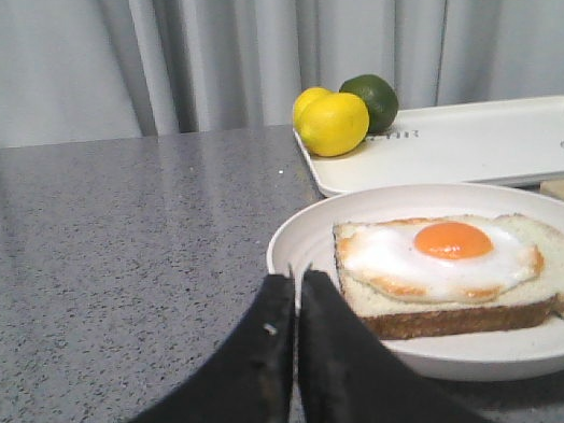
Find the distance between the sandwich @ (462, 273) and the camera.
1) 10.7 inches 2) 1.5 inches 3) 5.5 inches 4) 2.9 inches
1) 10.7 inches
Of the two, the spot at pixel (515, 81) and the spot at pixel (369, 76), which one is farther back?
1) the spot at pixel (515, 81) 2) the spot at pixel (369, 76)
1) the spot at pixel (515, 81)
Please tell me the depth of the spot at pixel (19, 258) as seen from the camera.
1) 28.2 inches 2) 15.3 inches 3) 51.9 inches
2) 15.3 inches
Is the distance from the camera to the spot at pixel (99, 313) smaller than the distance from the camera to the spot at pixel (483, 161)?
1) No 2) Yes
2) Yes
